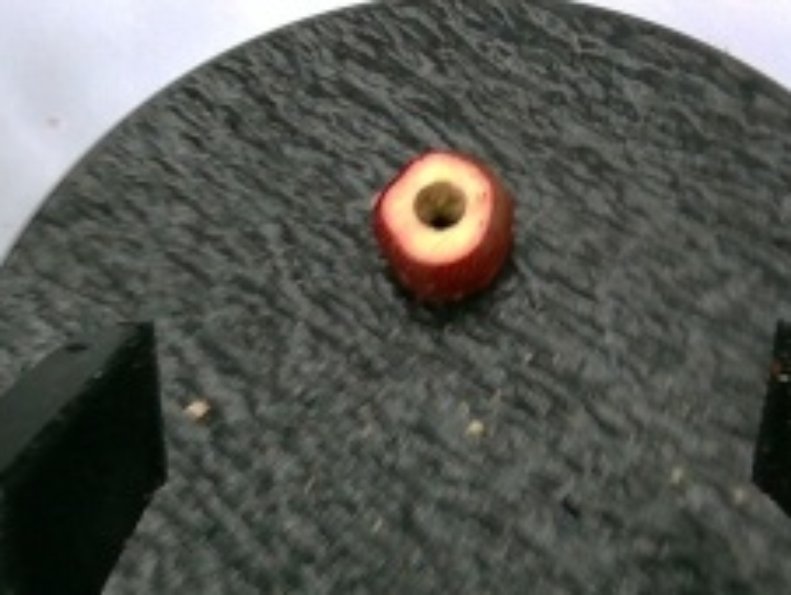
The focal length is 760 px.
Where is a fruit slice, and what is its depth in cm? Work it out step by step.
Pixel: (446, 208)
Endpoints: (396, 177), (495, 276)
Span in the image = √((495 − 396)² + (276 − 177)²) = 140 px
True span ≈ 3.0 cm
Distance = focal length × true span / span in the image = 760 × 3.0 / 140 = 16.3 cm
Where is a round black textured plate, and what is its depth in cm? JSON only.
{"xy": [460, 537], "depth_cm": 15.1}
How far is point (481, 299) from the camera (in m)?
0.17
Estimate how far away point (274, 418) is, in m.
0.17
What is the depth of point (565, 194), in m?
0.17
